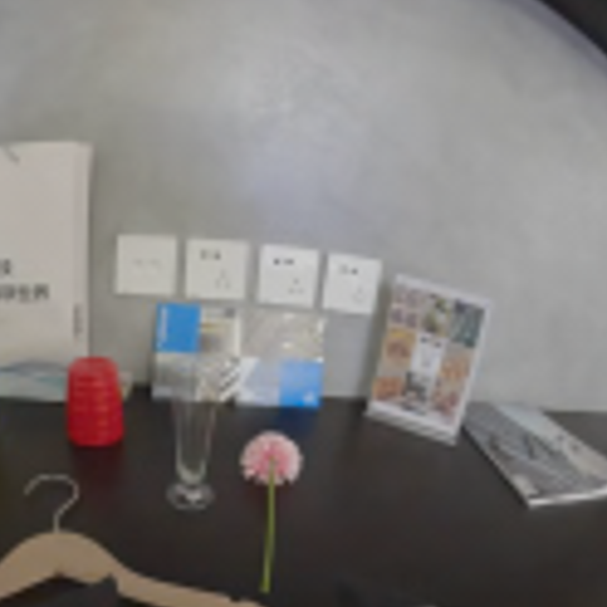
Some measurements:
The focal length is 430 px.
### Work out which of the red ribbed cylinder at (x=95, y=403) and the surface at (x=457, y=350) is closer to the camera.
It looks like the red ribbed cylinder at (x=95, y=403) is nearer.

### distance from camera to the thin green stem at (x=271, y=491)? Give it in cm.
I'd say 40.3 cm.

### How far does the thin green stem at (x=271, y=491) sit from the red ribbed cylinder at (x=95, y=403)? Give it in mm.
I get 217 mm.

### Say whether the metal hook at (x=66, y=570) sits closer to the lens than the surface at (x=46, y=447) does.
yes

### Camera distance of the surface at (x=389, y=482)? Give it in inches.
It's 18.5 in away.

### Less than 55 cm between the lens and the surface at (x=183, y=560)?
yes

